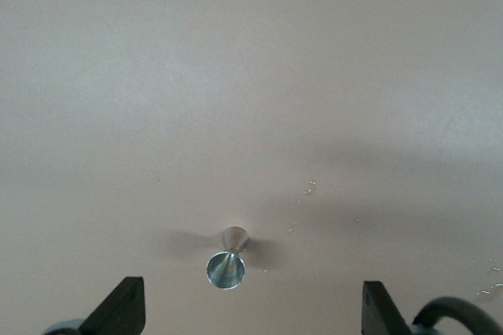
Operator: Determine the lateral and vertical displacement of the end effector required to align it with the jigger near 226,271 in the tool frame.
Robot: 5.3 cm to the left, then 10.5 cm down
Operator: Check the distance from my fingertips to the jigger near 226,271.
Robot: 31.4 cm
